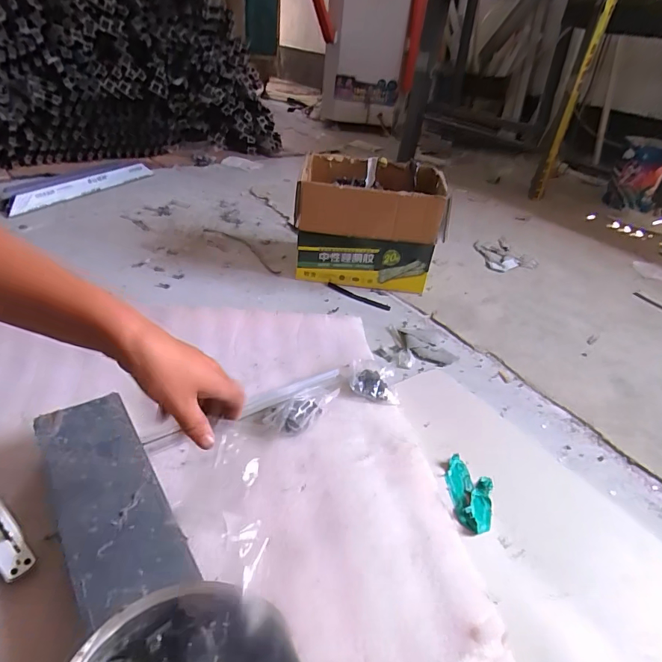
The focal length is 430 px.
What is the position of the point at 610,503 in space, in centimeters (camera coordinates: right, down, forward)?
(39.9, 24.7, 61.4)

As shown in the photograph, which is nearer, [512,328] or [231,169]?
[512,328]

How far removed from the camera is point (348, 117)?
2.66 m

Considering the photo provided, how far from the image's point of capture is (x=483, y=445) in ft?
2.19

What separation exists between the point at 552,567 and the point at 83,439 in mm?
588

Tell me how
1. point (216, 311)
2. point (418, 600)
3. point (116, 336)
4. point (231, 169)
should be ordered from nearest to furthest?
point (116, 336), point (418, 600), point (216, 311), point (231, 169)

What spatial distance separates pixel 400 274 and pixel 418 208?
0.17 metres

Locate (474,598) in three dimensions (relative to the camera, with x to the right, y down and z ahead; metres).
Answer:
(0.155, 0.291, 0.467)

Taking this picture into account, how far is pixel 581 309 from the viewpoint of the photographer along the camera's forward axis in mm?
1052

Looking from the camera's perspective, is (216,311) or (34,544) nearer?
(34,544)

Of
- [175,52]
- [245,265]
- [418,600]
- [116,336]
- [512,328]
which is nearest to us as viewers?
[116,336]

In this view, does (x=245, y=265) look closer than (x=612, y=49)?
Yes

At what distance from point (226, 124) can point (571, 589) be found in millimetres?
1919

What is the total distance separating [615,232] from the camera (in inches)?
62.04

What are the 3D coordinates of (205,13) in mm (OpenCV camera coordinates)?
(-447, -1134, 1537)

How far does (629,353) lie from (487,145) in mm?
1525

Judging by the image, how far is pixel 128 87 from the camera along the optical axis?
1.51 metres

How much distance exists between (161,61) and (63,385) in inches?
50.87

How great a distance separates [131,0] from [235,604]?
167.6 cm

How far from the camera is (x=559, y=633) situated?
0.46 m

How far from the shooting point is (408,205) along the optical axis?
89.6cm

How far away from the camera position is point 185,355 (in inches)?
14.68

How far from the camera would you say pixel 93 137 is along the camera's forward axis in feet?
5.00
